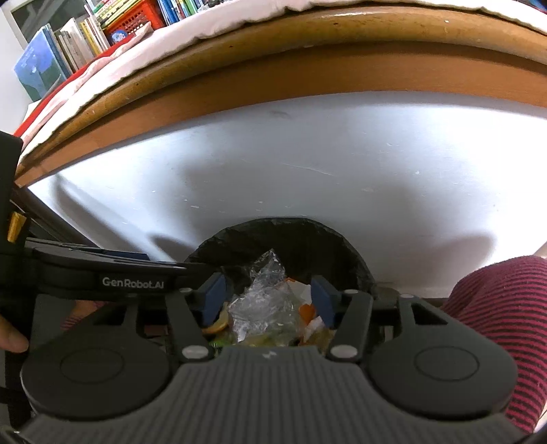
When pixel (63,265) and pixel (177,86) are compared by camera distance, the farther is pixel (177,86).
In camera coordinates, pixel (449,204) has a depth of 10.1 inches.
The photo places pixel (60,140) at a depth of 9.6 inches.
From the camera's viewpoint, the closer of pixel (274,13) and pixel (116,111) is pixel (274,13).
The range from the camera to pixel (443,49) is 4.1 inches.
